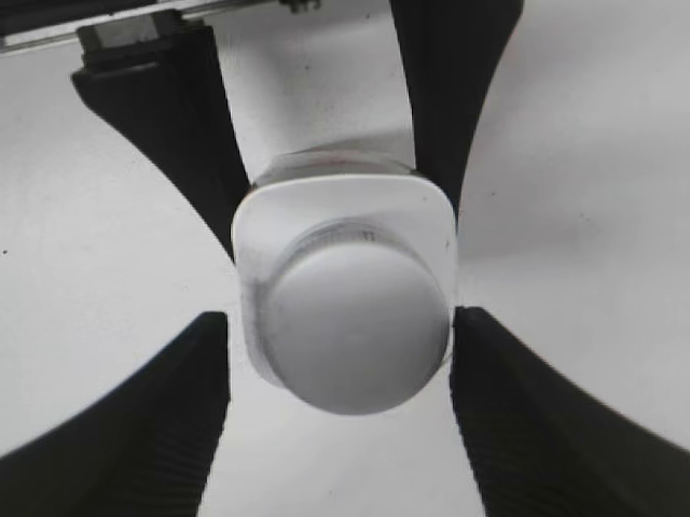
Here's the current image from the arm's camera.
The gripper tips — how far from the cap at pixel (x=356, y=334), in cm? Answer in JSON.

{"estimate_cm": 2.4}

